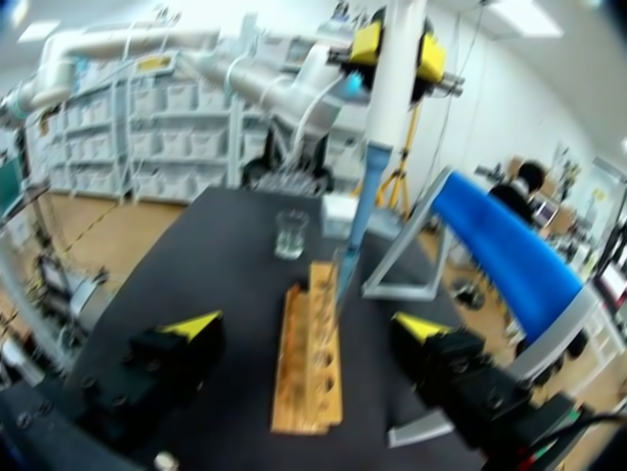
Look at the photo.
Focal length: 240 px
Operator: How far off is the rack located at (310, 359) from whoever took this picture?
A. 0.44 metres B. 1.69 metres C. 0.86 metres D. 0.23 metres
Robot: D
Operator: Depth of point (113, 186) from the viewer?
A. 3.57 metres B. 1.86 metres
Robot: B
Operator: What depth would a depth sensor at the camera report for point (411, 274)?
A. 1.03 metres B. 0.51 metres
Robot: B
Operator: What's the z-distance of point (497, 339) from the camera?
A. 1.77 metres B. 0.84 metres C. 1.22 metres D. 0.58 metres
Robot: C
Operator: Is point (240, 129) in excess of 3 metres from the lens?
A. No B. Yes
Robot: A
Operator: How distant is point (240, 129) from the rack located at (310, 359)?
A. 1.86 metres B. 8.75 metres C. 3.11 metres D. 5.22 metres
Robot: A
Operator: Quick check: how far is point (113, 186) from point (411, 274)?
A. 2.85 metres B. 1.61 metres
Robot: A
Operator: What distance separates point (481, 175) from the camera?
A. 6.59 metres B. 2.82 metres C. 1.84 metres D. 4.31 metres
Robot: C
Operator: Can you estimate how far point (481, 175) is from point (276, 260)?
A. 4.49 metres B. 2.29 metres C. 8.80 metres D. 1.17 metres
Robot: B
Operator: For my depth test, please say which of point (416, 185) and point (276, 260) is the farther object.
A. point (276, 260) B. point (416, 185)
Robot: B
